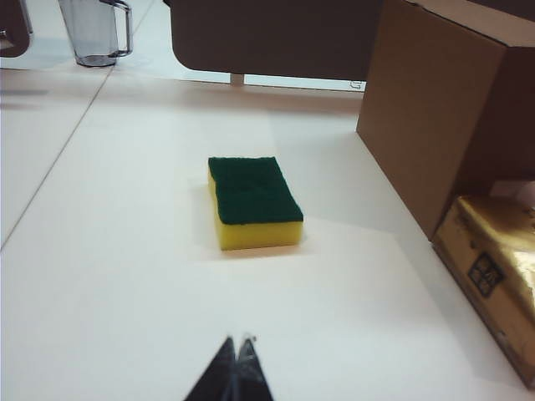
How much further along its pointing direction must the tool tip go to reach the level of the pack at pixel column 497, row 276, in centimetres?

Something like 14.3 cm.

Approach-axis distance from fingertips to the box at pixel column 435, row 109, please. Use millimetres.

About 273 mm, forward only.

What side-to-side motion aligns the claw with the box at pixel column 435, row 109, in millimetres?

Something like 149 mm right.

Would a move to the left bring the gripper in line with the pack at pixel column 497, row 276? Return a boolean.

false

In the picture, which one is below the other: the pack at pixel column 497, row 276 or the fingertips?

The fingertips appear below the pack at pixel column 497, row 276 in the picture.

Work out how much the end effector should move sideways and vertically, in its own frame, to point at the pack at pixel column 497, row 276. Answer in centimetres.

Shift 16.3 cm right and 9.5 cm down.

